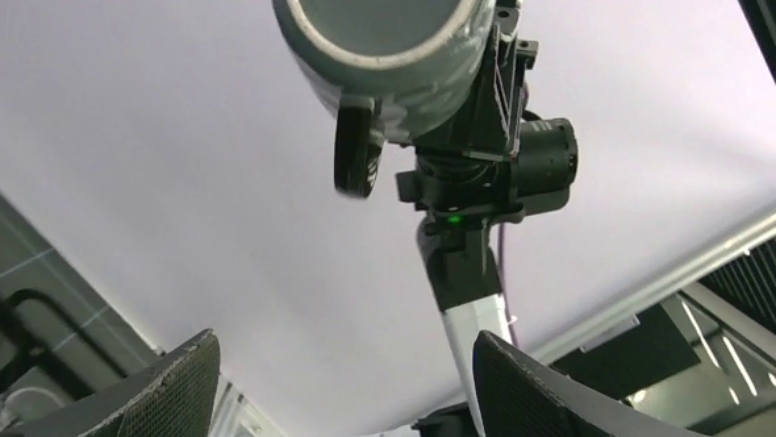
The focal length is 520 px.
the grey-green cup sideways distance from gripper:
right by 0.6 inches
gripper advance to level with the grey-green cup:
4.0 inches
